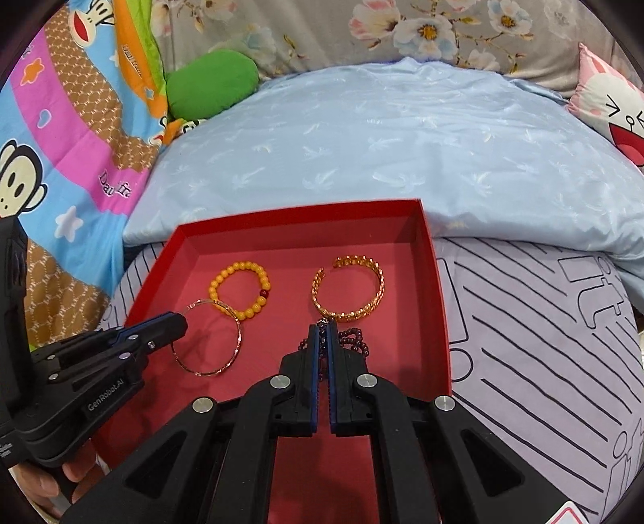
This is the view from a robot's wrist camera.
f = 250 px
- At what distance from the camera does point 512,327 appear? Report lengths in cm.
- 14.2 centimetres or so.
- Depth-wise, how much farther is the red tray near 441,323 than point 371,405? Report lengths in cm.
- That's about 4.8 centimetres.
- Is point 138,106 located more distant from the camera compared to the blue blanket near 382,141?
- yep
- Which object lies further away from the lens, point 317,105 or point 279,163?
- Point 317,105, I'd say.
